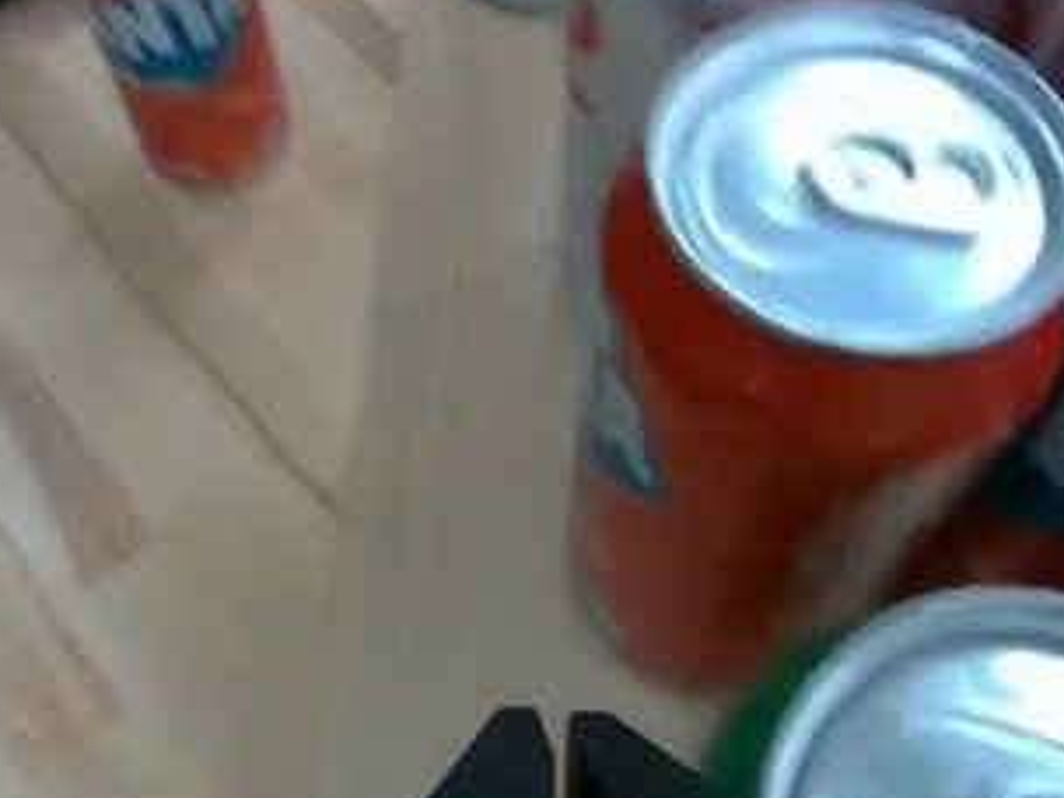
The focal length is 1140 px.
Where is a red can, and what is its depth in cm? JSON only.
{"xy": [176, 8], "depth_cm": 39.3}
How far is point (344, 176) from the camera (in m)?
0.48
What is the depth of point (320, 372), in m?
0.44
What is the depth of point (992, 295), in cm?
13.1
